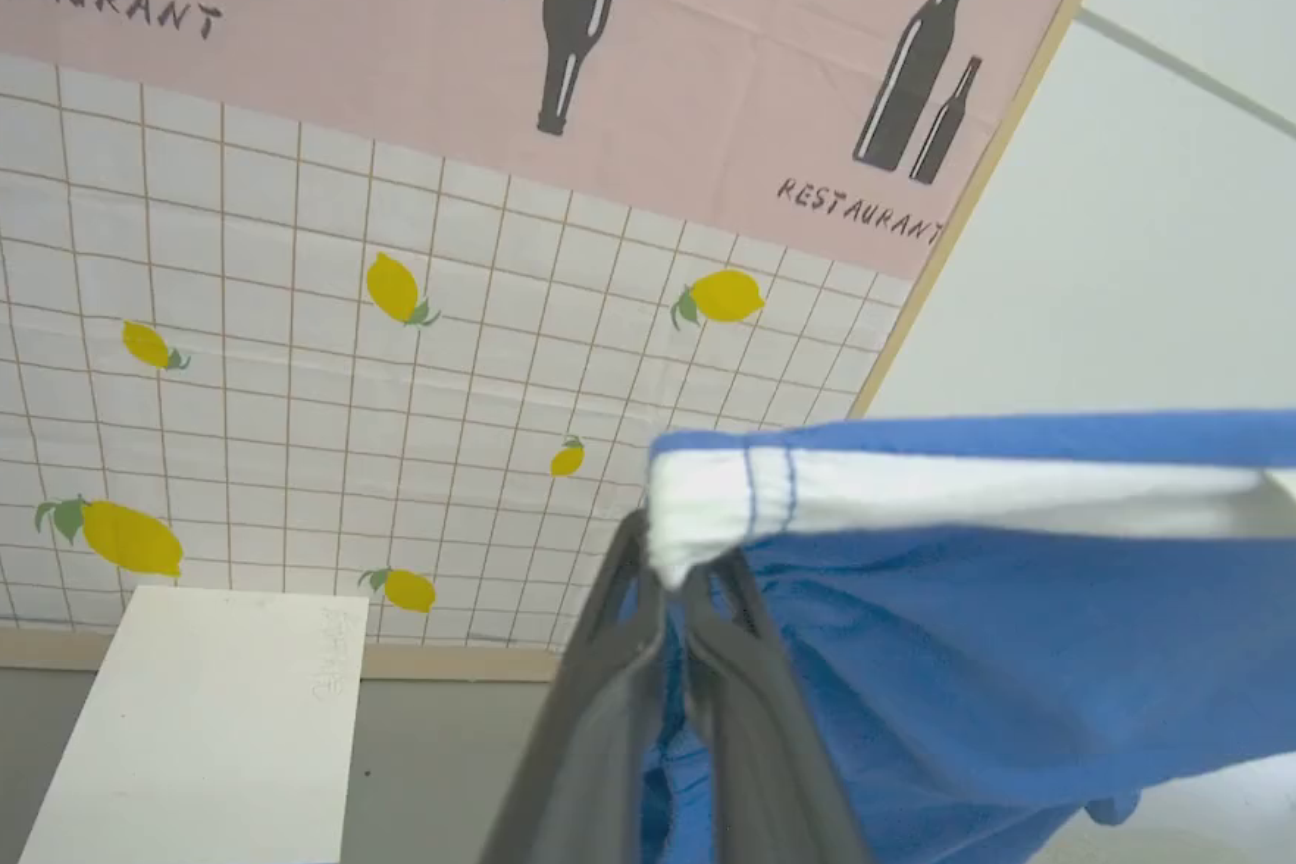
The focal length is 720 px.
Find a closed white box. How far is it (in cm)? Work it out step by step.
Location: (194, 744)
Edge pixels: (57, 767), (347, 795)
Apparent span = √((347 − 57)² + (795 − 767)²) = 291 px
True span ≈ 22.2 cm
Depth = focal length × true span ÷ apparent span = 720 × 22.2 ÷ 291 = 54.9 cm
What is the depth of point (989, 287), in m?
0.932
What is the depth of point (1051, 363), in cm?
103.6
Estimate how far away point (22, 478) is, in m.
0.600
